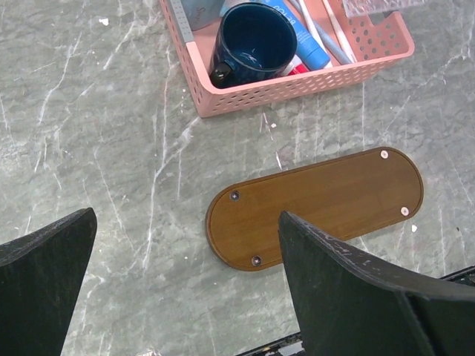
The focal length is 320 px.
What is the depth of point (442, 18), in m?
0.557
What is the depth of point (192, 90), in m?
0.400
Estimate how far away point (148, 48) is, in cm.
41.7
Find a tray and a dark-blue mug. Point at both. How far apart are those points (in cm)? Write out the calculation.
Tray: pixel (381, 42), depth ≈ 43.6 cm
Dark-blue mug: pixel (257, 42), depth ≈ 40.6 cm
Gap across the image ≈ 17.7 cm
Depth gap = 43.6 - 40.6 = 3.0 cm
Total distance = sqrt(gap across the image^2 + depth gap^2) = sqrt(17.7^2 + 3.0^2) = 18.0 cm
